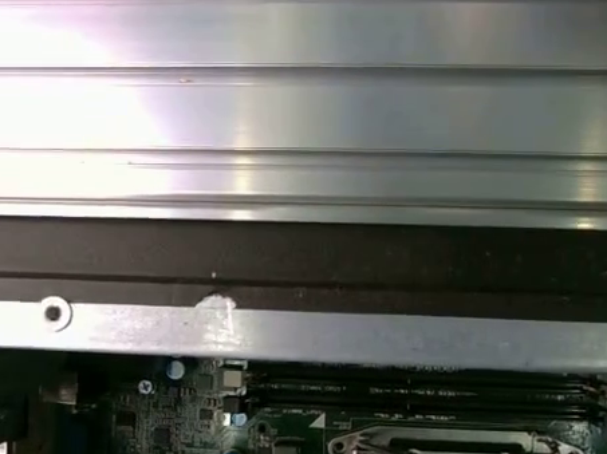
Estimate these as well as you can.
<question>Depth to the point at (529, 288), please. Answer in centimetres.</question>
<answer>6.7 cm.</answer>
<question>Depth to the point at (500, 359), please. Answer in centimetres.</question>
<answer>6.6 cm.</answer>
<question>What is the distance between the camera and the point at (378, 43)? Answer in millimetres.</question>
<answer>252 mm.</answer>
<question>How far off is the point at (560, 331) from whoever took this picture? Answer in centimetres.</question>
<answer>6.6 cm.</answer>
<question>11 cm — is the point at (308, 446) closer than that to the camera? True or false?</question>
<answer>False.</answer>
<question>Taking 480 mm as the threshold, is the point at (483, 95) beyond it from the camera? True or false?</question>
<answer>False.</answer>
